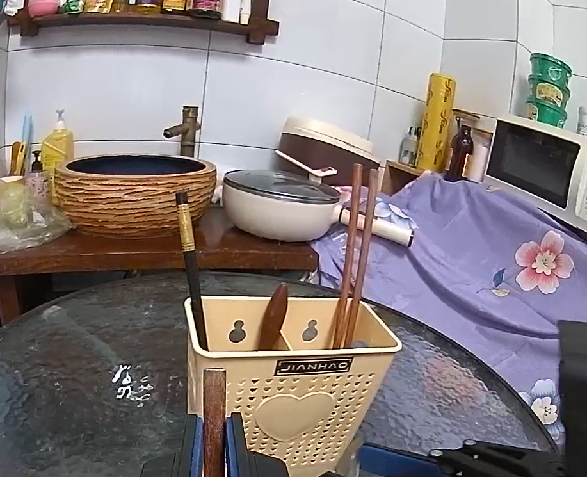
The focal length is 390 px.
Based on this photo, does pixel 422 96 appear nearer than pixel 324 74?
No

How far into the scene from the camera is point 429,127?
1288 mm

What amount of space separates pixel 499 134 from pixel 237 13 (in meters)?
0.841

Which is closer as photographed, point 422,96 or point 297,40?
point 297,40

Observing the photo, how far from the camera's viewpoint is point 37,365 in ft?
1.199

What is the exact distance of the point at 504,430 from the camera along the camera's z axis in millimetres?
420

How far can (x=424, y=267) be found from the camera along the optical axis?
89.3cm

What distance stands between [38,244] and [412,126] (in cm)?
132.6

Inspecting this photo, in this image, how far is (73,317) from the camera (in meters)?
0.473

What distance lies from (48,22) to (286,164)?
805mm

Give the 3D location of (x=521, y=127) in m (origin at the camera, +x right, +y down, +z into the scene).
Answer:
(0.696, -0.366, 1.017)

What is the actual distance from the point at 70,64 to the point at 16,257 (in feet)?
2.074

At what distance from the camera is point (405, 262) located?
913 millimetres

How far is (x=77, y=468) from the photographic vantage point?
255 millimetres

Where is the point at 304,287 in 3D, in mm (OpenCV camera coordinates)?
(20, 88, 706)

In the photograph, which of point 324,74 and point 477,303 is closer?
point 477,303

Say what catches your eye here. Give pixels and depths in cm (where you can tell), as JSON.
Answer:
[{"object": "cream utensil holder", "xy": [291, 399], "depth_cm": 24.1}, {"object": "black chopstick", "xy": [190, 258], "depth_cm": 25.9}, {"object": "round glass table", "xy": [38, 405]}, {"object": "dark wooden spoon handle", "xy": [273, 317], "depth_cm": 27.9}]

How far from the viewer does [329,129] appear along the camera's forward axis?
3.624ft
